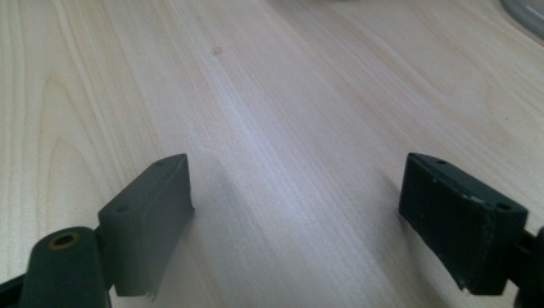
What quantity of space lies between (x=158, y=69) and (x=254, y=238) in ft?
0.315

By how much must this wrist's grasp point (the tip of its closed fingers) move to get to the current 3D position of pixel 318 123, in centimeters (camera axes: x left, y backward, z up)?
(-1.2, -0.9, 2.2)

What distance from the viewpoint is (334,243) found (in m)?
0.097

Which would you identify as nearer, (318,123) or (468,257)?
(468,257)

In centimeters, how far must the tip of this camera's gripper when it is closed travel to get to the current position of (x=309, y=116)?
2.9

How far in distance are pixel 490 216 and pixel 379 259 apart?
0.138ft

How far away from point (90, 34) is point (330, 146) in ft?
0.472

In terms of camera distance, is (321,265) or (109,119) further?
(109,119)

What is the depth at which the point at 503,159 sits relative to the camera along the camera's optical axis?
0.113 m

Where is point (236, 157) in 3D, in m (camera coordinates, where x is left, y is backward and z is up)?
(0.014, -0.113, -0.001)

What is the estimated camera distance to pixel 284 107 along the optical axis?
0.413 ft

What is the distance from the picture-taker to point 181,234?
9.4cm

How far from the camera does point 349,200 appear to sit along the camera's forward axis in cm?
10.4

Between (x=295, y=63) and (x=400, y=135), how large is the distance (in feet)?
0.200

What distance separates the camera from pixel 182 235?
0.097 meters

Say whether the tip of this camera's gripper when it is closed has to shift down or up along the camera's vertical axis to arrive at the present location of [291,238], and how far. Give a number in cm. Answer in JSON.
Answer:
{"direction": "down", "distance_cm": 2.1}

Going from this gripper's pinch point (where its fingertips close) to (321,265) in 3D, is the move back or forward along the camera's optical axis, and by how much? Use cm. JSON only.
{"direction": "back", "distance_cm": 1.9}

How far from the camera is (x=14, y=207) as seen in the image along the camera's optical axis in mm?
103

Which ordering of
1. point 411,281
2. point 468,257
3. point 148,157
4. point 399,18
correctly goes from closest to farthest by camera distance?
point 468,257
point 411,281
point 148,157
point 399,18

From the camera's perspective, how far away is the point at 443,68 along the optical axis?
13.8cm

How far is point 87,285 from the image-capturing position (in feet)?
0.157

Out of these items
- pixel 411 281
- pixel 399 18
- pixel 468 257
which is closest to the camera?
pixel 468 257

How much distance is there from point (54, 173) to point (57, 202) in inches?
0.51

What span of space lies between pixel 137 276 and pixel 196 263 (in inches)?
1.25

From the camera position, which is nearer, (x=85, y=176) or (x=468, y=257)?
(x=468, y=257)

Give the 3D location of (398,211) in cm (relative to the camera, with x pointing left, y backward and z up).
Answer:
(-4.7, -10.3, -2.1)

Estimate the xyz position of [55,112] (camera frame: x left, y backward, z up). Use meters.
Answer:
(0.098, -0.125, 0.019)
